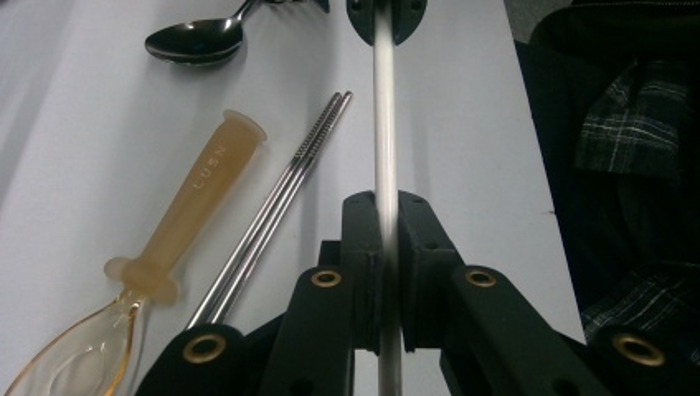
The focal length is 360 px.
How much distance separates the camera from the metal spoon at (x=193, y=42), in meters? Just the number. 0.170
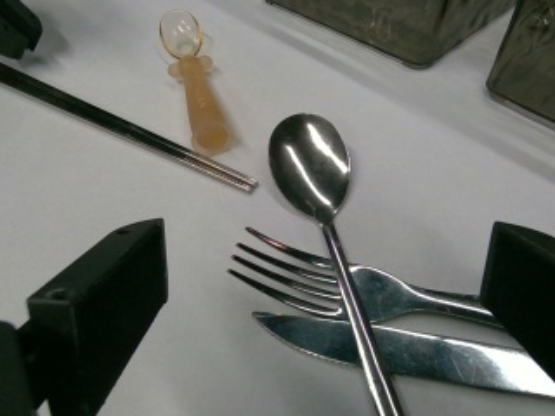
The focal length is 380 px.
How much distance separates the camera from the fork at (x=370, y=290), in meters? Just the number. 0.139
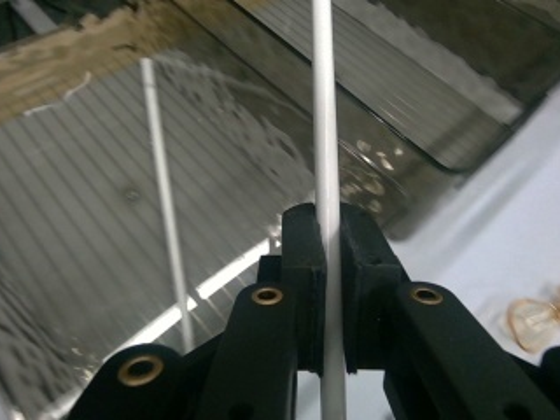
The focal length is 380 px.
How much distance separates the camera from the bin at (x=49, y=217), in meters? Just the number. 0.226
